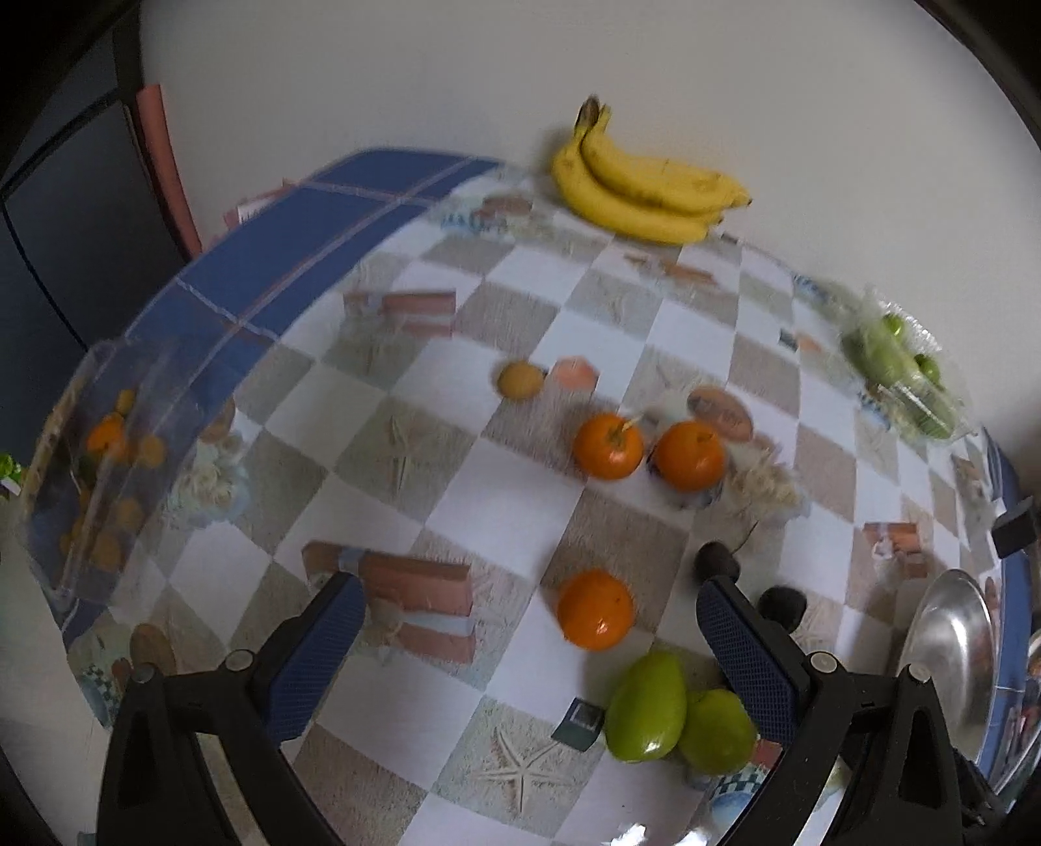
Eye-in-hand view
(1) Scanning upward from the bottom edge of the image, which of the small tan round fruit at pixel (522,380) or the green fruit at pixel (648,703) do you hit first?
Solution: the green fruit
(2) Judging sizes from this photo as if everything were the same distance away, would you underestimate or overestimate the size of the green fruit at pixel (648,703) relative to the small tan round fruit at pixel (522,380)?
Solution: overestimate
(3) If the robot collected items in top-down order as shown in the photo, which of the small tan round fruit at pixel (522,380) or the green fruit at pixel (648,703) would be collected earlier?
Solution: the small tan round fruit
